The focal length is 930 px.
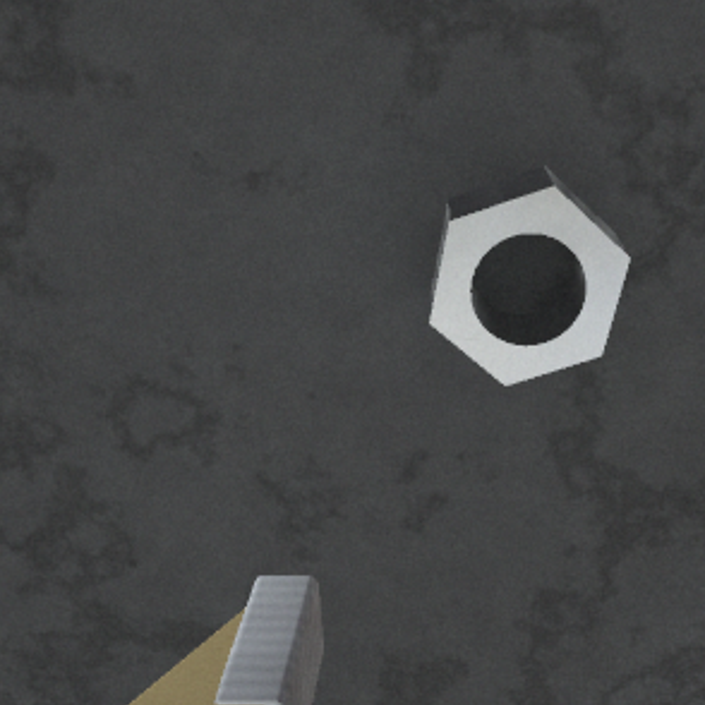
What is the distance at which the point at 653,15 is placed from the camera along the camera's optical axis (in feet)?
0.64

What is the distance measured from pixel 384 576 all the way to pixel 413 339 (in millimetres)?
70

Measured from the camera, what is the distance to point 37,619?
26.7 centimetres

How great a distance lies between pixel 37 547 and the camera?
0.844 ft

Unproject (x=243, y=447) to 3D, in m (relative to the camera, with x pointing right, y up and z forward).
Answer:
(-0.027, -0.024, 0.241)

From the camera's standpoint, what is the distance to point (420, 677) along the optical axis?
264 millimetres

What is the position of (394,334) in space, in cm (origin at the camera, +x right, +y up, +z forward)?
(1.0, 0.4, 22.6)

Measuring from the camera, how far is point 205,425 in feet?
0.79

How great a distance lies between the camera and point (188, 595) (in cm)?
26.0

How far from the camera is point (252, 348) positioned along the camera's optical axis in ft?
0.76

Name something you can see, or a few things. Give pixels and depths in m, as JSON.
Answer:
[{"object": "nut", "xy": [540, 329], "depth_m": 0.209}]

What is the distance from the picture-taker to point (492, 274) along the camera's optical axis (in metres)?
0.22
